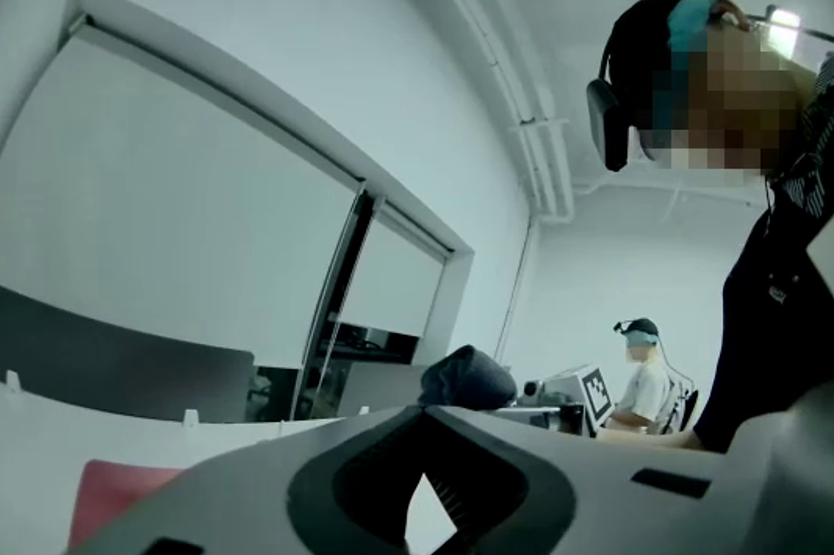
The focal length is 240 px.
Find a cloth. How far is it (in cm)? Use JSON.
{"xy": [467, 377], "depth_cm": 20.8}
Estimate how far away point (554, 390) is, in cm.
26.2
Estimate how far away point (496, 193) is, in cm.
165.2
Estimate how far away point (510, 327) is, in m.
2.21
